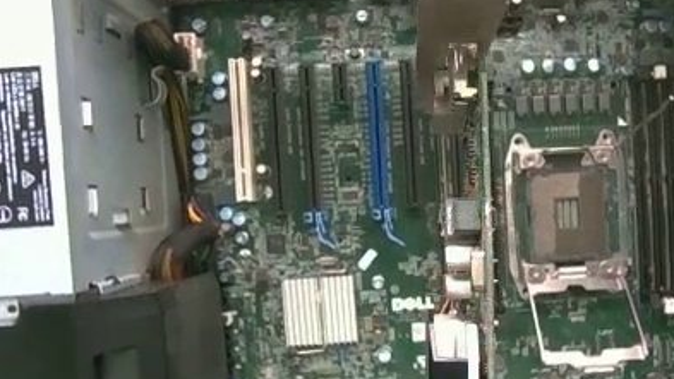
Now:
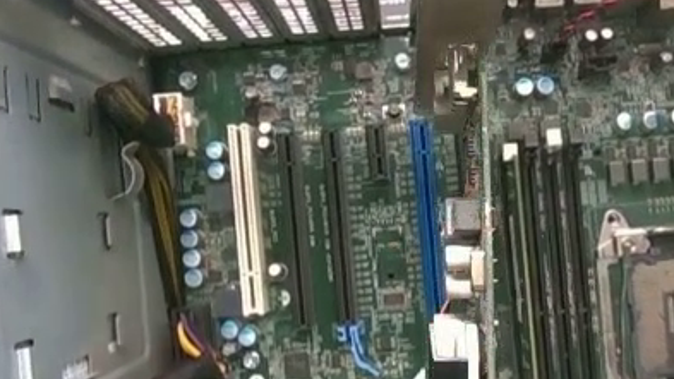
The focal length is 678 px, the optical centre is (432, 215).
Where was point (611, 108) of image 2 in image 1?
[519, 57]
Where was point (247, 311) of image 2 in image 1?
[240, 198]
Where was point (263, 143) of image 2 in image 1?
[255, 73]
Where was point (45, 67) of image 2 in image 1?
[104, 7]
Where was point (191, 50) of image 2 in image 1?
[202, 2]
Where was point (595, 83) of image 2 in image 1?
[507, 36]
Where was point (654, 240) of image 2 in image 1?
[548, 158]
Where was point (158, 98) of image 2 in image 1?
[177, 36]
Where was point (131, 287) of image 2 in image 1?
[155, 172]
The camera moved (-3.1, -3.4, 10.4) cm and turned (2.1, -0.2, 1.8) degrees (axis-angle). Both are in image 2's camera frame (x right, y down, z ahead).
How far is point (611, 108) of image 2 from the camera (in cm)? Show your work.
Match in image 1: (519, 57)
Lens distortion: small
With the camera's turn undone = (519, 57) rotated by (-2.1, 0.2, -1.8) degrees = (516, 80)
Disparity in x = 516 - 611 = -95 px
Pixels from centre = 516 - 432 = 84 px
Depth = (focal length * move right - pixels from centre * move ahead) / disparity = (678 * (-3.1) - 84 * 10.4) / (-95) = (-2101.8 - 873.6) / (-95) = -2975.4 / (-95) = 31.3 cm
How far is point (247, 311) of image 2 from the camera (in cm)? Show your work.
Match in image 1: (240, 198)
Lens distortion: small
With the camera's turn undone = (240, 198) rotated by (-2.1, 0.2, -1.8) degrees = (243, 229)
Disparity in y = 229 - 311 = -82 px
Pixels from centre = 229 - 215 = 14 px
Depth = (focal length * move down - pixels from centre * move ahead) / disparity = (678 * (-3.4) - 14 * 10.4) / (-82) = (-2305.2 - 145.6) / (-82) = -2450.8 / (-82) = 29.9 cm
